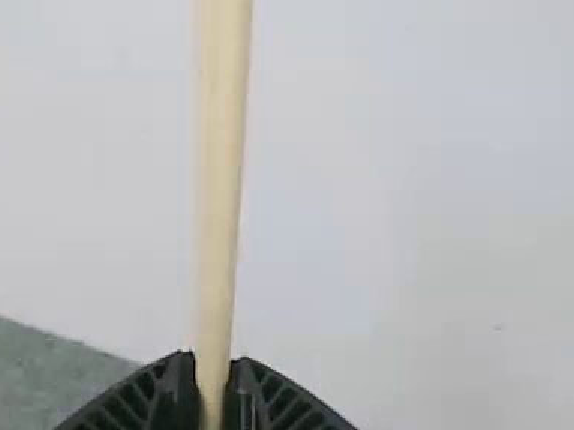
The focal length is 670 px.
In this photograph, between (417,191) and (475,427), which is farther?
(475,427)

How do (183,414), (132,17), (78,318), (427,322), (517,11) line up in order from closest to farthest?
(183,414) < (517,11) < (132,17) < (427,322) < (78,318)

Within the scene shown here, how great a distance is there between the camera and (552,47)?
378mm

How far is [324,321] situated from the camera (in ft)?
1.61

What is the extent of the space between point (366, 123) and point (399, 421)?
0.24 meters

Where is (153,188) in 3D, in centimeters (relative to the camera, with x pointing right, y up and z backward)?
(-9.4, 1.9, -47.5)

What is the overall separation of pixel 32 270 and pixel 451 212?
1.069 ft

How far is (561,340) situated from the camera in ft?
1.49

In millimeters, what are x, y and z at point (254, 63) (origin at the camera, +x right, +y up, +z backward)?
(-20, 93, -420)

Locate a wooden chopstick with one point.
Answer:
(222,149)

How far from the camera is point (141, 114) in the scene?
45.3 centimetres

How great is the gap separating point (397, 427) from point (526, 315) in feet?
0.45

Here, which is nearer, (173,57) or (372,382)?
(173,57)

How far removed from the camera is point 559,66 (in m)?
0.38

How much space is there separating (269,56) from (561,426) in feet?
1.08

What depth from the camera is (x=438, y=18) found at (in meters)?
0.39

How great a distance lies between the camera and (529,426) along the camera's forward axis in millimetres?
489

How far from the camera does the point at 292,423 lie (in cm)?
10.5
